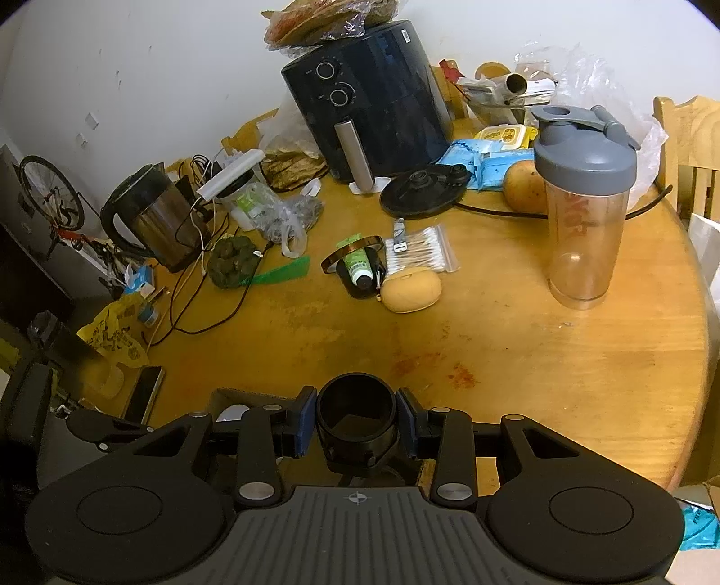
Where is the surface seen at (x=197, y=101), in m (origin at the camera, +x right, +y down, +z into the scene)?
(-0.569, -0.758, 0.934)

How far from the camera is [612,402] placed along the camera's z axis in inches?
9.23

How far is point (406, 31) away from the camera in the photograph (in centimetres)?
42.7

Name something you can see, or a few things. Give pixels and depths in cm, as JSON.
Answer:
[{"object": "shaker bottle", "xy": [585, 203], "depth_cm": 20.7}, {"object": "tan oval case", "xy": [411, 290], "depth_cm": 36.6}, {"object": "green tube", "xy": [358, 266], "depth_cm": 38.1}, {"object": "kettle", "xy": [149, 221], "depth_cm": 66.8}, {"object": "air fryer", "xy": [374, 113], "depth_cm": 50.4}, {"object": "black open-topped cylinder", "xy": [356, 421], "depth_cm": 15.6}]

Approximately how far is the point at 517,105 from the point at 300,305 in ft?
1.622

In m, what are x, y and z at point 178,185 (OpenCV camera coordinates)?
(-0.515, -0.374, 0.831)

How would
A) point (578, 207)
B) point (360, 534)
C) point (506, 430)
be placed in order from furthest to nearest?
point (578, 207) > point (506, 430) > point (360, 534)

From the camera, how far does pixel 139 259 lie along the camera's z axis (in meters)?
0.799

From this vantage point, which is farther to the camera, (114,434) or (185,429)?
(114,434)

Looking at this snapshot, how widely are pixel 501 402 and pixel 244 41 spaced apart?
111.2 cm

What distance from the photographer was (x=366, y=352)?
387 mm

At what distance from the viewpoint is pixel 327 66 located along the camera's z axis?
43.8 cm

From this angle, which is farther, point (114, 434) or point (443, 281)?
point (443, 281)

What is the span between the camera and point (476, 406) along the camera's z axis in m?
0.295

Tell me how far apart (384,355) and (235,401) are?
6.73 inches

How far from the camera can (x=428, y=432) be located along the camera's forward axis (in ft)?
0.327

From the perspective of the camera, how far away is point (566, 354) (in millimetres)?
284

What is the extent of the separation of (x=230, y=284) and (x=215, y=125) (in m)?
0.806
